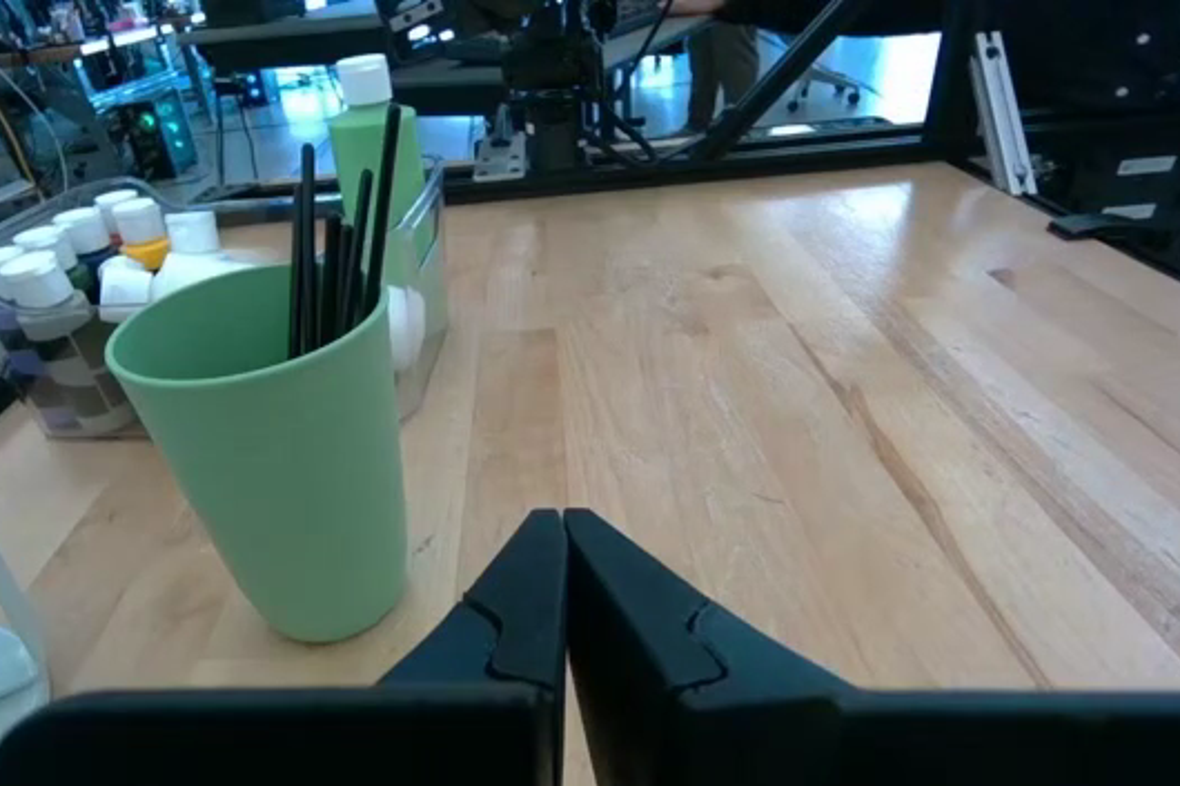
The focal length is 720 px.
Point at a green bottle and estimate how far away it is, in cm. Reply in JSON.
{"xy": [361, 99], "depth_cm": 28.2}
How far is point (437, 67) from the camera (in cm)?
110.6
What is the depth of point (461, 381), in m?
0.426
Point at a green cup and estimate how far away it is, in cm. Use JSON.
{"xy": [272, 430], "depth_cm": 21.0}
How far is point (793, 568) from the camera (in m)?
0.277
